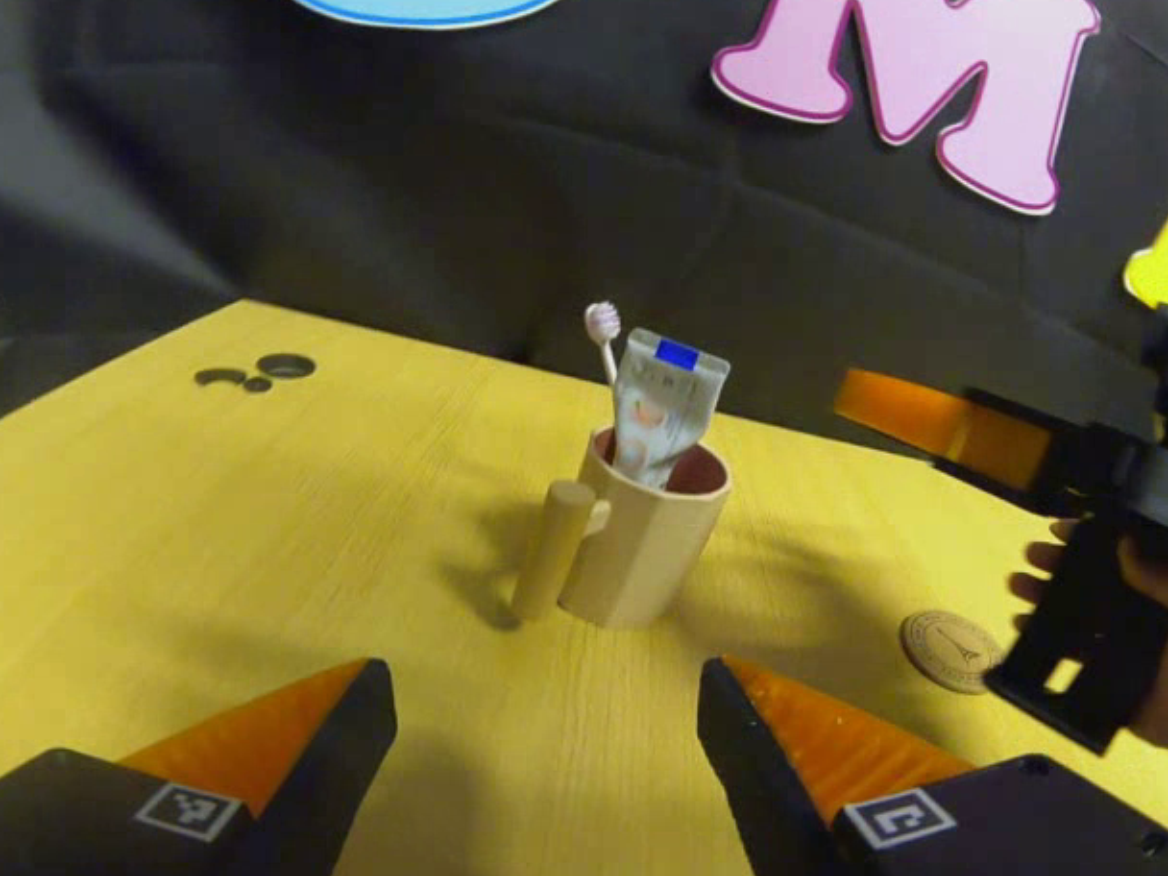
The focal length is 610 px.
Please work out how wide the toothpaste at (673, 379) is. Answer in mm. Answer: 44 mm
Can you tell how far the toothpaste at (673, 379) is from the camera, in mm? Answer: 264 mm
